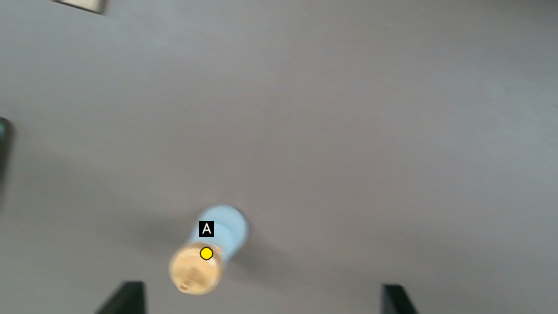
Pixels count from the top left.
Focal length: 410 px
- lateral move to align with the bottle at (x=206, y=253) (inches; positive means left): 3.1
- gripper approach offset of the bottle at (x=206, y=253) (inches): 10.3
